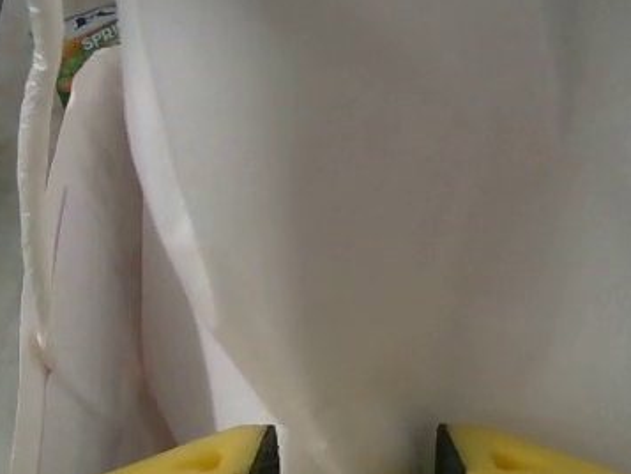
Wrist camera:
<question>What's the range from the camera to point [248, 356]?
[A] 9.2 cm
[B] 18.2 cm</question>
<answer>A</answer>
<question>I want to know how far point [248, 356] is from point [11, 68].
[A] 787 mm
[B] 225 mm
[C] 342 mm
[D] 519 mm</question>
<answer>D</answer>
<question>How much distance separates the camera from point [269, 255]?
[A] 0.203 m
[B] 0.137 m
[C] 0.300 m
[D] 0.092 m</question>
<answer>D</answer>
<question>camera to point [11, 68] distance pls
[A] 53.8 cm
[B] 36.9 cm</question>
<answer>A</answer>
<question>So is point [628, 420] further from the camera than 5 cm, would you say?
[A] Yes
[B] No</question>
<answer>A</answer>
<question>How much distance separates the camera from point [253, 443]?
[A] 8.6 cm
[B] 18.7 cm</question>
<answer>A</answer>
